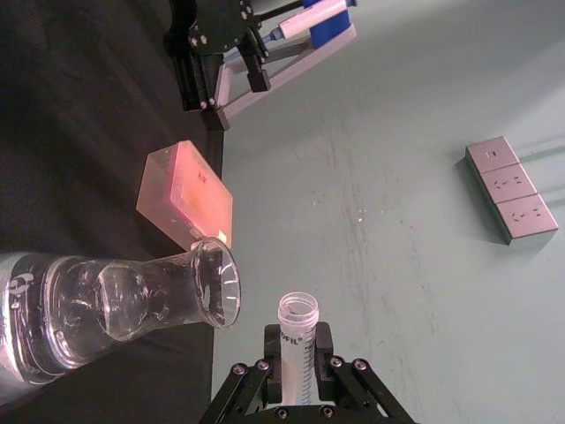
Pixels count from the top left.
Along the optical axis, the spot at pixel <288, 170> lies beyond the test tube at <297, 340> by 33.5 in.
The distance from the camera to the spot at pixel <237, 254> is 36.1 in.
From where the picture was taken, the spot at pixel <54, 375> is about 7.0 in away.
The estimated depth of the spot at pixel <229, 311> from the camera is 6.9 in.
Relative to the camera, the spot at pixel <538, 360> sits at a depth of 23.6 in.
Looking through the camera, the spot at pixel <221, 341> is about 32.1 in away.
The distance between the camera and the spot at pixel <12, 99> comes out to 9.9 in.
The real-world distance between the spot at pixel <538, 360> and the test tube at <297, 340> is approximately 26.2 in.
